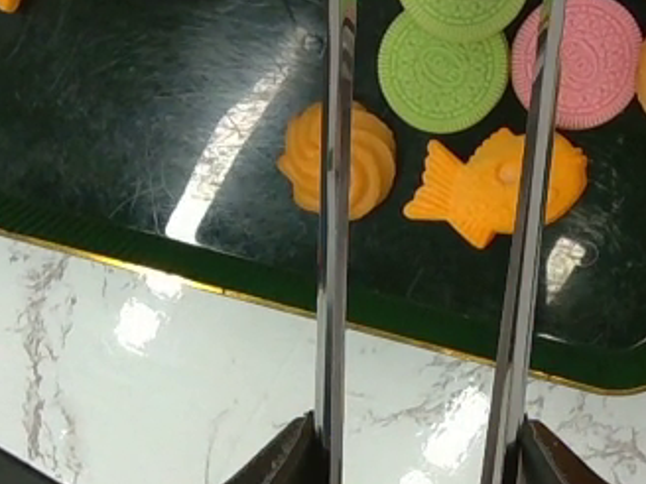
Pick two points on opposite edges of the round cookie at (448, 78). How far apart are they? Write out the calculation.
Actual size ≈ 4.3 cm
Endpoints: (378, 63), (503, 91)
Size in pixels = √((503 − 378)² + (91 − 63)²) = 128 px
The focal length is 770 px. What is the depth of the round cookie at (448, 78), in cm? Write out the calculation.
Depth = focal length × actual size / size in pixels = 770 × 4.3 / 128 = 25.9 cm
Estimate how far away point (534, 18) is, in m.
0.254
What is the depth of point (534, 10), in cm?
25.7
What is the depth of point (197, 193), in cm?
28.5
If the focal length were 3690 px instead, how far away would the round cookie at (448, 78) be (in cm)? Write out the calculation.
Depth = focal length × actual size / size in pixels = 3690 × 4.3 / 128 = 124.0 cm
